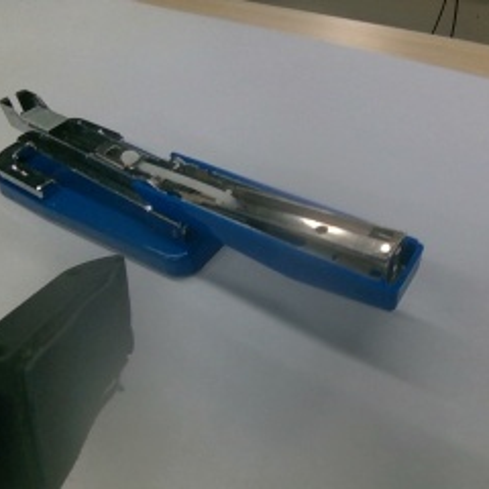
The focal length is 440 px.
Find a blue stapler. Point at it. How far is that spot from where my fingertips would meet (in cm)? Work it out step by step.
Where the fingertips would meet: at (323, 269), depth ≈ 11.2 cm
Blue stapler: at (161, 208), depth ≈ 18.0 cm
Forward = object depth − fingertip depth = 18.0 − 11.2 = 6.8 cm
Right of the fingertips ≈ -6.0 cm
Down from the fingertips ≈ -2.1 cm
Straight-line distance = √(forward² + right² + down²) = √(6.8² + (-6.0)² + (-2.1)²) = 9.3 cm
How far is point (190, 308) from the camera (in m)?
0.17
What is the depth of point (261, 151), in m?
0.24
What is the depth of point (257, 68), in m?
0.31
